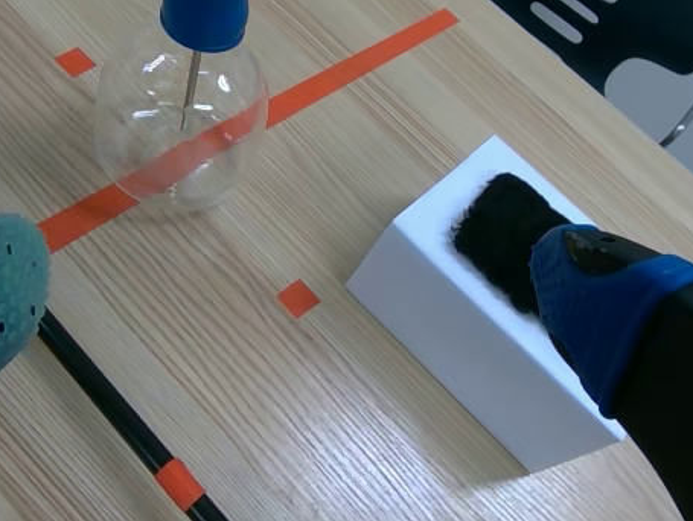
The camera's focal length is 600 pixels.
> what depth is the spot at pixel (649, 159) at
Around 54.2 cm
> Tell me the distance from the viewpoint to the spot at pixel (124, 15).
Around 41.6 cm
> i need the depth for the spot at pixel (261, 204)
Around 37.9 cm
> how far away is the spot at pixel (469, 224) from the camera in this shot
Around 31.9 cm
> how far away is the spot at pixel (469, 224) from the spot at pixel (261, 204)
Around 13.5 cm
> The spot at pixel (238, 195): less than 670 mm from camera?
Yes
